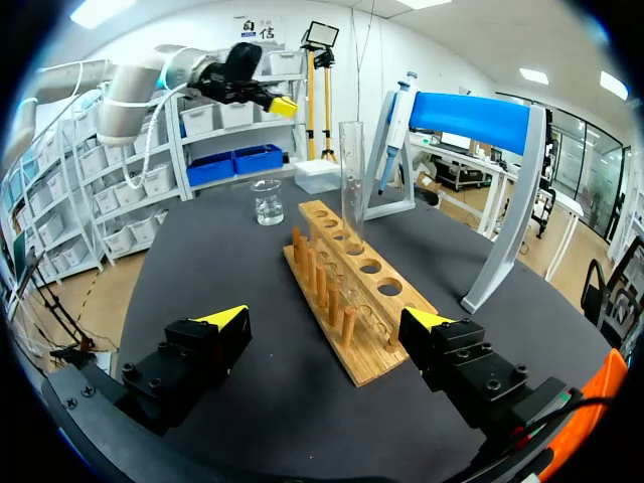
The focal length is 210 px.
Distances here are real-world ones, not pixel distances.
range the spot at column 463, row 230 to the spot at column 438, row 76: 371.7 cm.
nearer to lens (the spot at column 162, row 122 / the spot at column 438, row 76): The spot at column 162, row 122.
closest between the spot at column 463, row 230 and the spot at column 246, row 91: The spot at column 246, row 91.
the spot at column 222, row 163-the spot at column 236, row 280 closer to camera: The spot at column 236, row 280.
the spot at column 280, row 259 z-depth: 34.2 cm.
